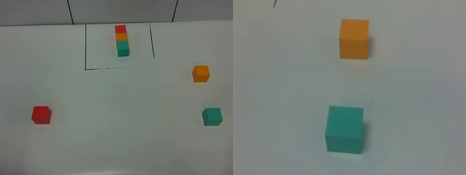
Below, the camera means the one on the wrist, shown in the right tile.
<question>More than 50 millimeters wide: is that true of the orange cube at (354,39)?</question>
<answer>no</answer>
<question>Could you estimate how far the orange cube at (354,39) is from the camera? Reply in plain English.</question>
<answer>I'd estimate 455 millimeters.</answer>
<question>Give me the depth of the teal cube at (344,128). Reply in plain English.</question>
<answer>370 millimeters, roughly.</answer>
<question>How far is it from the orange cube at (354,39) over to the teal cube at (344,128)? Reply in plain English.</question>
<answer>Somewhere around 145 millimeters.</answer>
